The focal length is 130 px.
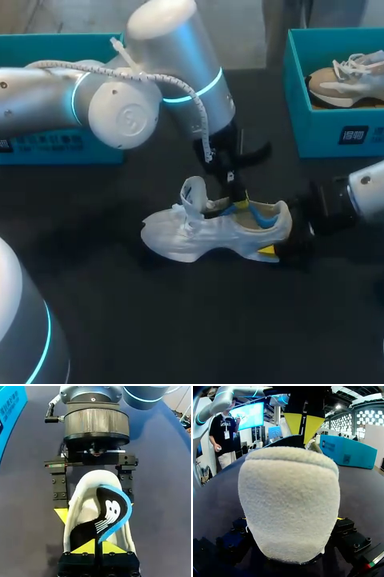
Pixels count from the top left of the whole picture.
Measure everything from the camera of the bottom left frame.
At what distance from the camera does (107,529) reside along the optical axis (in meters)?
0.113

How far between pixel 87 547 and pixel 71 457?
12.3cm

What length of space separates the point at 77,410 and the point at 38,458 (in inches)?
8.23

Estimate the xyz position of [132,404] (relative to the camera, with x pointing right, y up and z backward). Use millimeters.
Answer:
(89, 192, -264)

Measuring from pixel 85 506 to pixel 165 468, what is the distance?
0.257 meters

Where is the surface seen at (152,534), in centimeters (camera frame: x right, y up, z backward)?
(11.4, -10.4, -21.9)

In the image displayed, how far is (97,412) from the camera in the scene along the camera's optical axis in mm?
96

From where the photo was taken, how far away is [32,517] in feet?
0.700

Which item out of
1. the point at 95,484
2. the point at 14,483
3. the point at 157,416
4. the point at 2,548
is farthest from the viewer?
the point at 157,416

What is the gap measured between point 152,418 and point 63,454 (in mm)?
381

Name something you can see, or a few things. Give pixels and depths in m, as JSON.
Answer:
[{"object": "insole", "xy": [110, 515], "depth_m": 0.126}]

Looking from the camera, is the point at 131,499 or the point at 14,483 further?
the point at 14,483

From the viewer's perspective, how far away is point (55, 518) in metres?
0.218

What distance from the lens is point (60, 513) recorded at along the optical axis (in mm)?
174

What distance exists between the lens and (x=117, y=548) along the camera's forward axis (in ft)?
0.299

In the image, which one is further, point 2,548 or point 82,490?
point 2,548

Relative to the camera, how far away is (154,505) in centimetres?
24.6

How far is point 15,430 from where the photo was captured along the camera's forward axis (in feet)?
1.023
